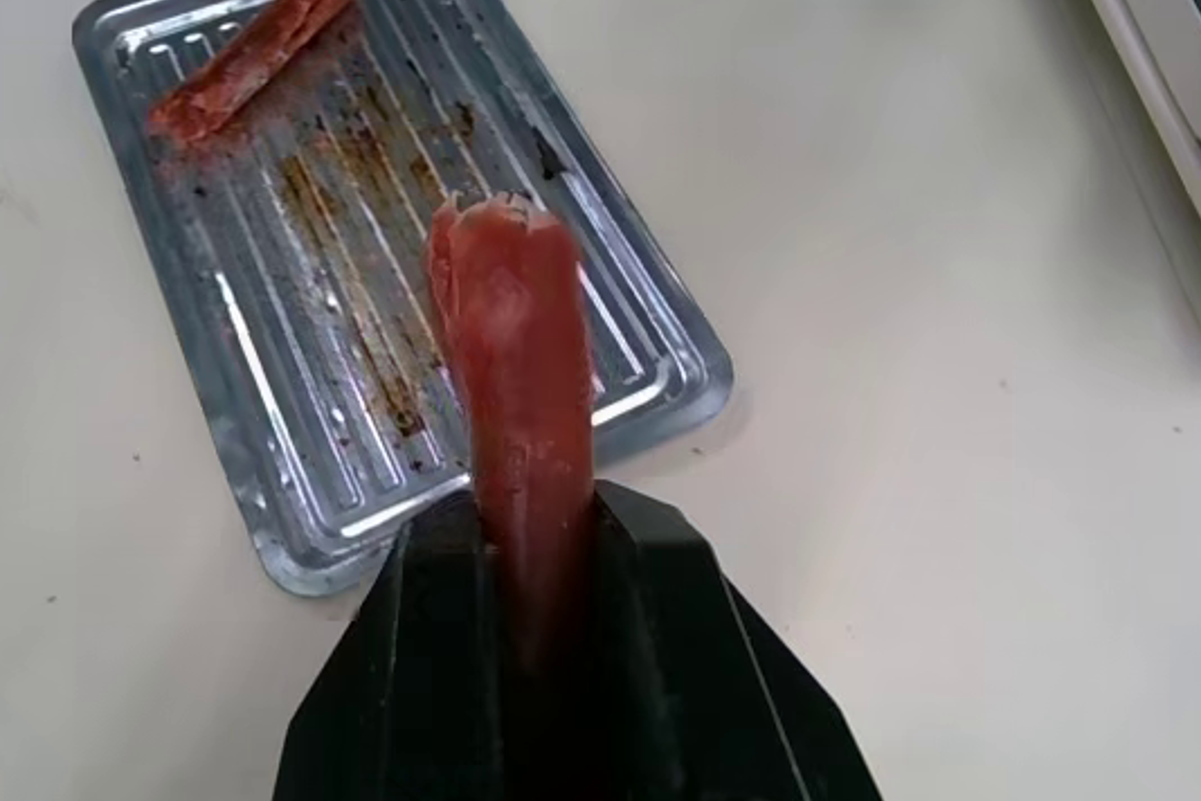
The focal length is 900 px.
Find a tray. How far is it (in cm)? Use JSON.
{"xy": [639, 365], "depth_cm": 26.2}
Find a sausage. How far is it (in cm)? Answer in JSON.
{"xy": [529, 397], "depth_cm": 9.0}
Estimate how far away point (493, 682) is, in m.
0.064
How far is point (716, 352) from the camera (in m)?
0.263
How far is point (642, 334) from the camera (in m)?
0.266
